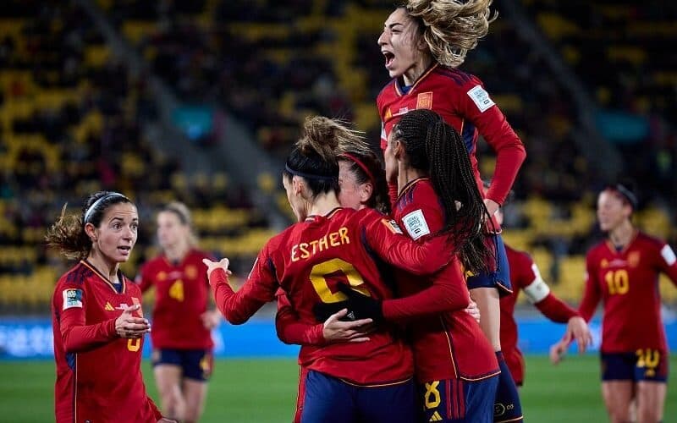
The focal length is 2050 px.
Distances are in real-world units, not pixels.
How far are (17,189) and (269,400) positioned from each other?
51.5ft

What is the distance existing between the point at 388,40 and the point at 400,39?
0.29ft

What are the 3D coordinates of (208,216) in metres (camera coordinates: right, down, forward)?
(-2.59, 0.11, 40.97)

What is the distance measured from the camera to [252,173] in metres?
45.5

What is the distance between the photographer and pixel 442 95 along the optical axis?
10367mm

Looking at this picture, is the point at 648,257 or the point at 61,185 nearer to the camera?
the point at 648,257

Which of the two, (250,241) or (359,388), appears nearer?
(359,388)

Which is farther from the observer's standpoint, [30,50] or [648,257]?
[30,50]

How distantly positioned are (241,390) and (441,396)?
726 inches

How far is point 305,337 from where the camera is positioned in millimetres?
8898

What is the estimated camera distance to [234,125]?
4622 cm

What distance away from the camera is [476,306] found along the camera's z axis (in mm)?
9602

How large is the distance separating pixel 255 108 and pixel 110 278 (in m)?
36.0

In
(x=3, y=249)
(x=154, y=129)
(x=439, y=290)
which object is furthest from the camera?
(x=154, y=129)

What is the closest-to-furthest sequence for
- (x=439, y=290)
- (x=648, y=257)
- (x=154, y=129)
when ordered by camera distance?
(x=439, y=290), (x=648, y=257), (x=154, y=129)

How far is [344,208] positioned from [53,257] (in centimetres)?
2786

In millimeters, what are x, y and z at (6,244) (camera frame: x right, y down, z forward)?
(-6050, 593, 37406)

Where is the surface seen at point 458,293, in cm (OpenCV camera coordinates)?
(50, 35, 866)

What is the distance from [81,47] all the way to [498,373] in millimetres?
38944

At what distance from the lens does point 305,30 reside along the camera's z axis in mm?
51250

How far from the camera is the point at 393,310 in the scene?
28.3ft

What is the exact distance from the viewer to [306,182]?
9133 mm

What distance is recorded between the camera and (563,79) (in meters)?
52.6
